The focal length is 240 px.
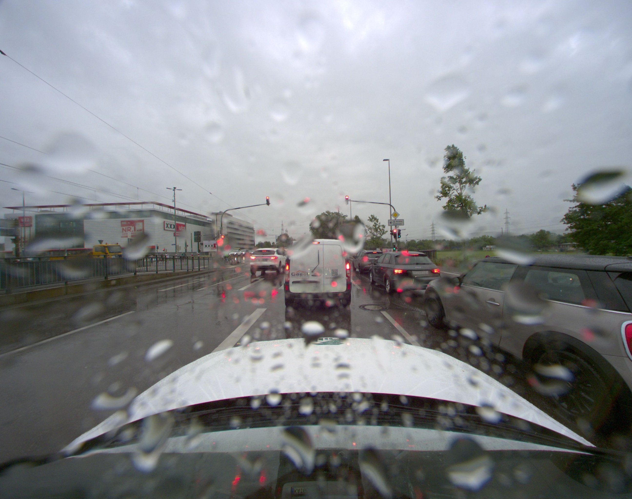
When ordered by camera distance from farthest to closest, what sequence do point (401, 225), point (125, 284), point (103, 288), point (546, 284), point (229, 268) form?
1. point (401, 225)
2. point (229, 268)
3. point (125, 284)
4. point (103, 288)
5. point (546, 284)

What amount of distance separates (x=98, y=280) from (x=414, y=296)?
11488mm

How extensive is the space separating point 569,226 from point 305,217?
135 ft

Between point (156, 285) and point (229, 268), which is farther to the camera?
point (229, 268)

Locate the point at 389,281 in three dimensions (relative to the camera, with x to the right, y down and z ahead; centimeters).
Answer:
(220, 103, 750)

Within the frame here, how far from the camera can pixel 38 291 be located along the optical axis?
690 centimetres

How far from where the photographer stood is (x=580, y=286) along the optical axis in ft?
6.95

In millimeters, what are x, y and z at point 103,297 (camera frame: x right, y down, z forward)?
(-7655, 1713, 8354)

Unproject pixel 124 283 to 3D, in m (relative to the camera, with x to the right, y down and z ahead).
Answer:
(-8.26, 1.45, 9.96)

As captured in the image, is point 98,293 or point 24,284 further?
point 98,293

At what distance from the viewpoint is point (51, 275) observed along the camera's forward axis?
747 cm

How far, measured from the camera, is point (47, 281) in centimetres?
729

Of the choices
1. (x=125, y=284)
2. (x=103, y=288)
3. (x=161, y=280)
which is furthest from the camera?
(x=161, y=280)

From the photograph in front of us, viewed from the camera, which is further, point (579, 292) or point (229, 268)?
point (229, 268)

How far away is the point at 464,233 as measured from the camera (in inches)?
648

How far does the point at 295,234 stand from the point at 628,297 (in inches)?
204

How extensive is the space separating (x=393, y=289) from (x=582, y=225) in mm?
37163

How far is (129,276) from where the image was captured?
1029 cm

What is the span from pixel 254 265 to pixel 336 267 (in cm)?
962

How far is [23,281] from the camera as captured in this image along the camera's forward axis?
6.72 m

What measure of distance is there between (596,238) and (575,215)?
355cm

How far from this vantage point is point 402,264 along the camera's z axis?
737 centimetres

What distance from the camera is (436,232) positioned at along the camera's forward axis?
22.0m
